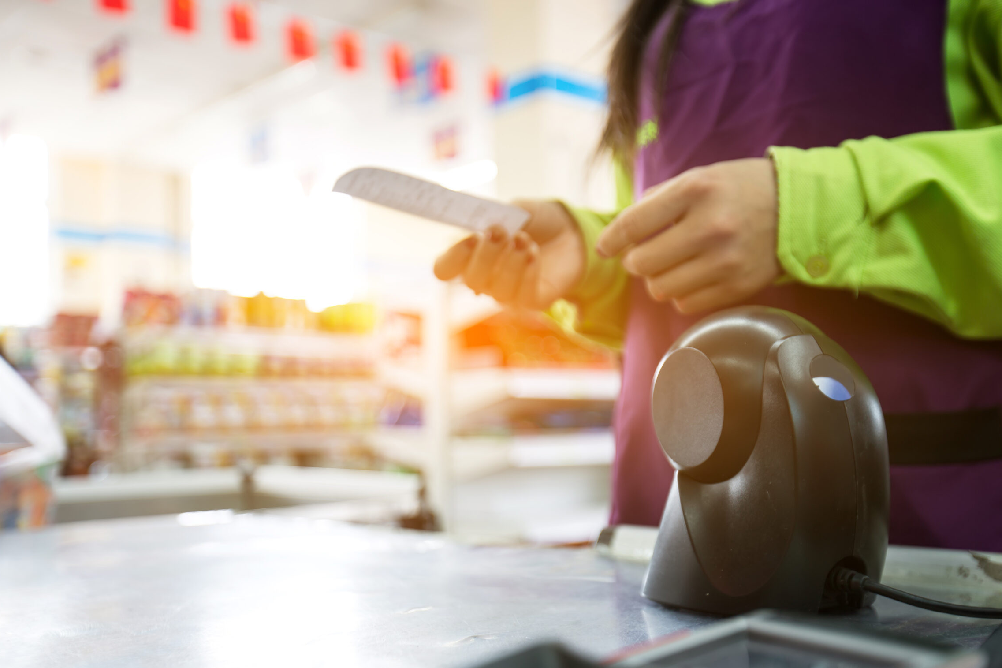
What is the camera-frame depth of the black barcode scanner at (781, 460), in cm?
47.8
